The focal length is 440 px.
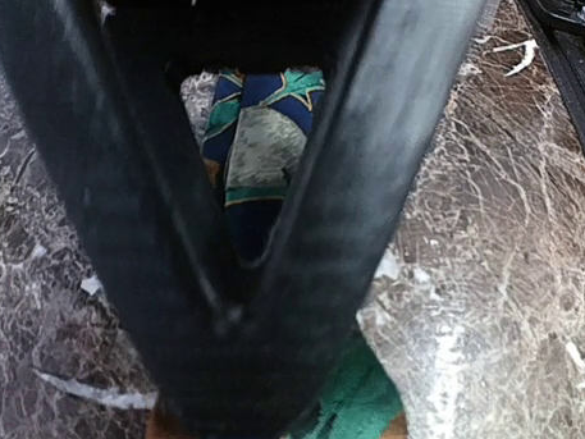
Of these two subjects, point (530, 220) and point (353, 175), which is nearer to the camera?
point (353, 175)

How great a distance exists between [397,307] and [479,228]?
0.043 meters

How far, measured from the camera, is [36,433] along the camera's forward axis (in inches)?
3.69

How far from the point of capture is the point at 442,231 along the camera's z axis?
13.8 centimetres

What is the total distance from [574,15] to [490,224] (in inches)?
8.09

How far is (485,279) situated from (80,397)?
0.123 metres

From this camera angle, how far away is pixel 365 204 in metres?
0.040

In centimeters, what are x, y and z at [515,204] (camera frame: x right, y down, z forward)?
(8.1, -0.5, 14.5)

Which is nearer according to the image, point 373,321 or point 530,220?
point 373,321

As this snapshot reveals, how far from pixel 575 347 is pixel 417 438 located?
5.9 cm

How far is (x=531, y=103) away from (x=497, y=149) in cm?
4.6

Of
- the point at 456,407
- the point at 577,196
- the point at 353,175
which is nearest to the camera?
the point at 353,175

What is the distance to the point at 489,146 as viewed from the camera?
0.533 feet

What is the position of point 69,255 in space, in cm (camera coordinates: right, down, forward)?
(-7.0, 1.2, 12.7)

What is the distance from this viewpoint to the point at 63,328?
0.112 m

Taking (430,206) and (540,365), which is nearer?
(540,365)

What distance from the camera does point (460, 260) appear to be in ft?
0.431

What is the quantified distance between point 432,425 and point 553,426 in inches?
1.48

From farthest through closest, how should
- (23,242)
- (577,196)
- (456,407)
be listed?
(577,196) → (23,242) → (456,407)

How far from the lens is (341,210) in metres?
0.041

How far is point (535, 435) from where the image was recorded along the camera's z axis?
98 millimetres

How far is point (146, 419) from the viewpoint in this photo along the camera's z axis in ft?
0.327

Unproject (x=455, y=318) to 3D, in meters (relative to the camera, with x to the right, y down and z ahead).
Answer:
(0.047, 0.029, 0.120)
